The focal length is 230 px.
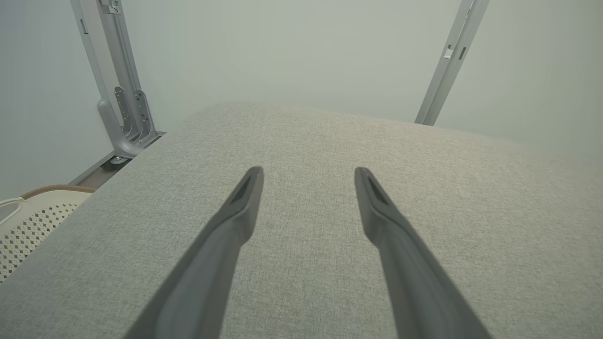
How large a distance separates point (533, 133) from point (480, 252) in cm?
84.5

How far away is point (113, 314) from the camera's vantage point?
154mm

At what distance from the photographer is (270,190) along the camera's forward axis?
25.8 cm

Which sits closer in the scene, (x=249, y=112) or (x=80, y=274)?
(x=80, y=274)

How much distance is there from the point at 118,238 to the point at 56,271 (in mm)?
48

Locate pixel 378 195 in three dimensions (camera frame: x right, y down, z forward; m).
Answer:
(0.029, 0.013, 0.087)

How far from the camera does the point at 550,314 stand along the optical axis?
0.581 feet

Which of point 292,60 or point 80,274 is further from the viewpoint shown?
point 292,60

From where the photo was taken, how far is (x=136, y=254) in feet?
0.62

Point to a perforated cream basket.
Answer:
[28, 221]

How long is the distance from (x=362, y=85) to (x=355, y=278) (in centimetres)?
65.4

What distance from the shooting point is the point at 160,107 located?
83.4cm

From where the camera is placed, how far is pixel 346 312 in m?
0.17

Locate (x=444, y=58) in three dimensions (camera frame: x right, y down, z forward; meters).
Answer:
(0.417, -0.303, 0.666)

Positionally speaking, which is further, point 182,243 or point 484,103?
point 484,103

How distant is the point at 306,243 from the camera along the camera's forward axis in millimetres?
210

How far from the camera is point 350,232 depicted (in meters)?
0.22

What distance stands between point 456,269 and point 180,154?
34.4cm
